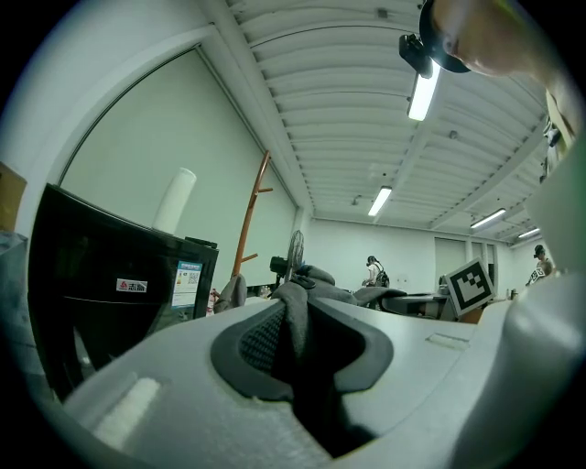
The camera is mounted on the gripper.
Q1. What's the straight distance from the point at column 267, row 242 over to the point at column 269, row 204 in centimeters?
A1. 64

Q2. please estimate depth for the point at column 225, row 159
[centimeters]
A2. 128

Q3. 100 centimeters — is the point at column 268, row 169 closer than that to the camera? Answer yes or no.
A3. No.

Q4. distance the point at column 268, row 169 and the point at column 355, row 276
[centimeters]
A4. 335

Q5. What's the depth of the point at column 235, row 250 in this frame in centimeters?
A5. 162

Q6. What depth would a depth sensor at the camera report for the point at column 355, row 276 in centimeters?
A6. 349

